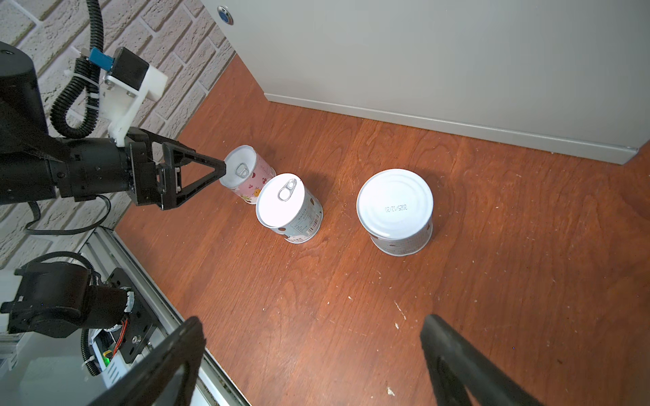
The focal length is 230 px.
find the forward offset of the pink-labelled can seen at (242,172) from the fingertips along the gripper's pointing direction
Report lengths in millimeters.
280 mm ahead.
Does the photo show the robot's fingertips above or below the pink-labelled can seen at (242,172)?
In the photo, the robot's fingertips are below the pink-labelled can seen at (242,172).
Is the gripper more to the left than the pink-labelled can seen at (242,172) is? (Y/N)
N
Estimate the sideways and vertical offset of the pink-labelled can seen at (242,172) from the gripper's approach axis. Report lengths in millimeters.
It's 105 mm left and 41 mm down.
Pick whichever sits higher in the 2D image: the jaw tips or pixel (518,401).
In the 2D image, the jaw tips appear higher than pixel (518,401).
